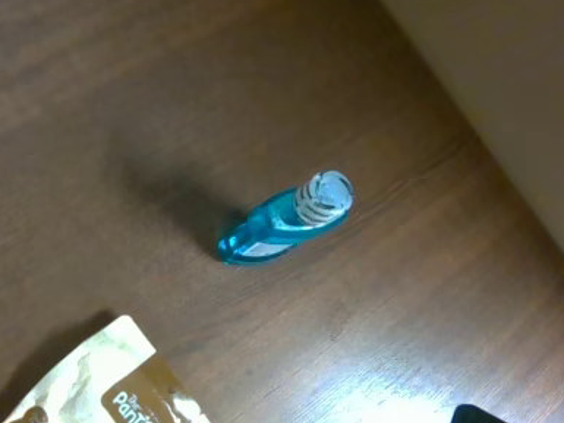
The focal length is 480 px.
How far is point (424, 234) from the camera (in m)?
0.533
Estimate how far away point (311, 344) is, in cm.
47.6
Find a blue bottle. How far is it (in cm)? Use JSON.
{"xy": [306, 210], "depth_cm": 32.9}
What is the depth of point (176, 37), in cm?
51.4
